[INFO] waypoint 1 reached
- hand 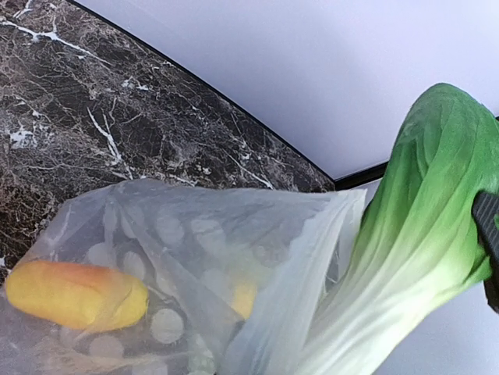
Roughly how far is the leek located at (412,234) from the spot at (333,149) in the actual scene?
0.601m

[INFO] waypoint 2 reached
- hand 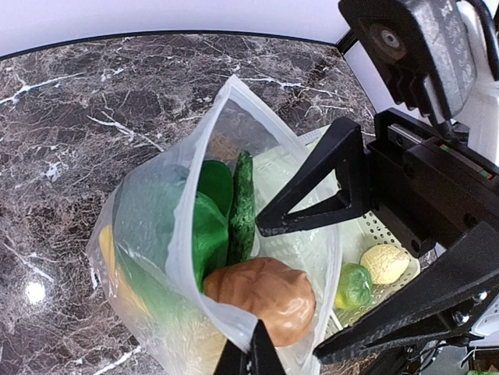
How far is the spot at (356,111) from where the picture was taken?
0.581m

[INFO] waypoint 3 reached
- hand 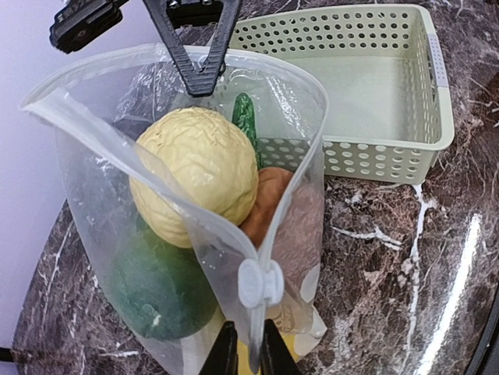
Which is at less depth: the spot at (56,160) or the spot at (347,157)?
the spot at (347,157)

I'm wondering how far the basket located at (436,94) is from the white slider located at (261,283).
0.212m

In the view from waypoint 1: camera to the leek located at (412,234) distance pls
0.108m

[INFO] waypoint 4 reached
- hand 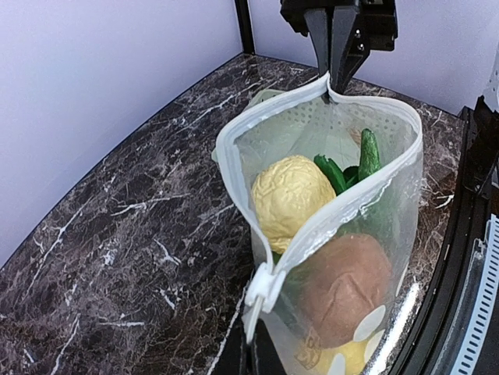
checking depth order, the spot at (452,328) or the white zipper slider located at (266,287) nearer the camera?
the white zipper slider located at (266,287)

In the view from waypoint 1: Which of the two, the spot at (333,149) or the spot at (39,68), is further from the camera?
the spot at (333,149)

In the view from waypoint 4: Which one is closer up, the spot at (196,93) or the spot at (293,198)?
the spot at (293,198)

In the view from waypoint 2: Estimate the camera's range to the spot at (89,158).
0.318m

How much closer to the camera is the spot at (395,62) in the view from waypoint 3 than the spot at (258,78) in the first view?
0.198m

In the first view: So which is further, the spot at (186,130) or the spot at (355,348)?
the spot at (186,130)

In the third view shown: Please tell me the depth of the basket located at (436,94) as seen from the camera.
0.173m

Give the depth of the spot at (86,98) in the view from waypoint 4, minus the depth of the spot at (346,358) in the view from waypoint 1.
0.422m

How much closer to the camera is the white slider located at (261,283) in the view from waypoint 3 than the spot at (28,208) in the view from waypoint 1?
0.123m

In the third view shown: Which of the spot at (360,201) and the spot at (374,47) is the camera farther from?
the spot at (374,47)

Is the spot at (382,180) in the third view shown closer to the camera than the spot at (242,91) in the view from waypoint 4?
yes

